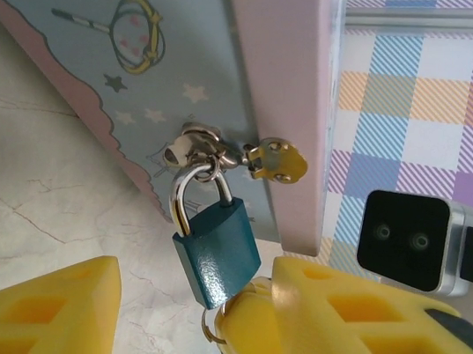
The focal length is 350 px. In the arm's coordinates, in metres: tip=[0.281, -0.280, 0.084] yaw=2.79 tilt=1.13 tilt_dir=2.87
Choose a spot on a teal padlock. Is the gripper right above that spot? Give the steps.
Teal padlock: at (216, 248)
Where the gripper would land: (25, 217)
Error right in the picture: about 0.011 m
Error up in the picture: about 0.001 m
Picture right, in the arm's axes = (cos(yaw), sin(yaw)) = (cos(2.79), sin(2.79)) = (-0.939, 0.344)
Picture up, in the arm's axes = (-sin(yaw), cos(yaw)) = (-0.344, -0.939)
Move = error right * picture right + error up * picture up = 0.011 * (-0.939, 0.344) + 0.001 * (-0.344, -0.939) = (-0.011, 0.003) m
Target = tip + move = (0.281, -0.280) + (-0.011, 0.003) = (0.270, -0.277) m
Distance to move = sqrt((-0.011)^2 + 0.003^2) = 0.011 m
Lined up (within 0.02 m)? 0.011 < 0.02, so yes
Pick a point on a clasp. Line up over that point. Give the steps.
Clasp: at (196, 145)
Where the gripper would land: (25, 217)
Error right in the picture: about 0.019 m
Error up in the picture: about 0.028 m
Picture right, in the arm's axes = (cos(yaw), sin(yaw)) = (cos(2.79), sin(2.79)) = (-0.939, 0.344)
Picture up, in the arm's axes = (-sin(yaw), cos(yaw)) = (-0.344, -0.939)
Move = error right * picture right + error up * picture up = 0.019 * (-0.939, 0.344) + 0.028 * (-0.344, -0.939) = (-0.027, -0.020) m
Target = tip + move = (0.281, -0.280) + (-0.027, -0.020) = (0.254, -0.300) m
Distance to move = sqrt((-0.027)^2 + (-0.020)^2) = 0.034 m
Lined up before the move (within 0.02 m)? 0.034 >= 0.02, so no
